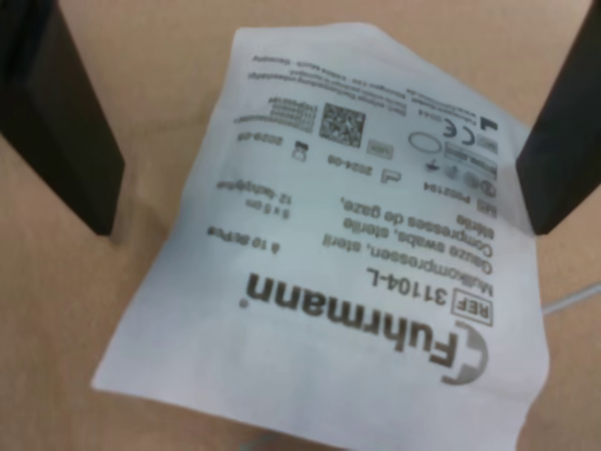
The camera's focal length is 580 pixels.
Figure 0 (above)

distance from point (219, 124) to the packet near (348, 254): 1.6 inches
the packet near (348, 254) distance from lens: 3.8 inches
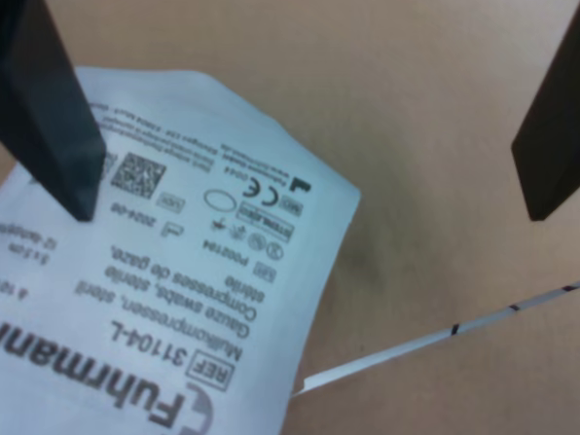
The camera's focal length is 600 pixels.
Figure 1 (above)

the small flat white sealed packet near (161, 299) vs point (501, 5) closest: the small flat white sealed packet near (161, 299)
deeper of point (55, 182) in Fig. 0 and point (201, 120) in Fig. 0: point (201, 120) in Fig. 0
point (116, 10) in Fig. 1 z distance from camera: 7.1 inches
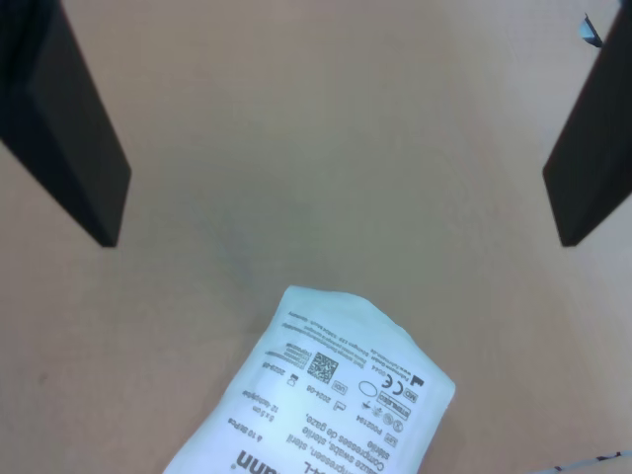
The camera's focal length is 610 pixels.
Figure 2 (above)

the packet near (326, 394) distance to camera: 8.0 inches
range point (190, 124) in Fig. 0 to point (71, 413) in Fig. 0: 2.8 inches
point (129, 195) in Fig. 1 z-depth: 4.7 inches
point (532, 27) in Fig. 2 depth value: 14.4 inches
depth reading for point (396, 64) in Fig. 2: 13.1 inches
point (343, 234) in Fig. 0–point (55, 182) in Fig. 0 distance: 1.9 inches
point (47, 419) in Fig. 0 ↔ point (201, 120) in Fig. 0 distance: 2.9 inches
